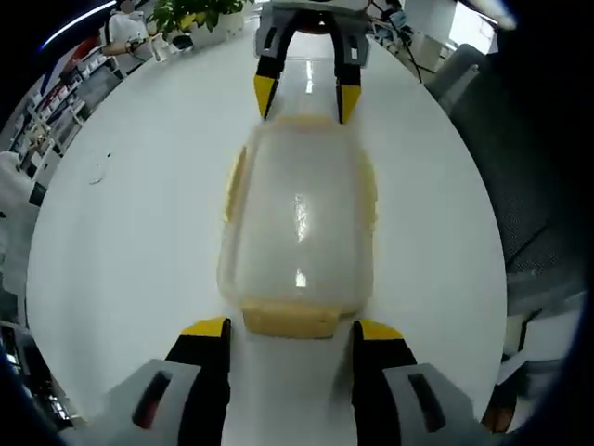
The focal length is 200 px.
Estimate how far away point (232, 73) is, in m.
0.260
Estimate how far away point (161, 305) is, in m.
0.131
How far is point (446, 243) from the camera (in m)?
0.140
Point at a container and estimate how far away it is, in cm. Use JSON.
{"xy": [295, 260], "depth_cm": 14.0}
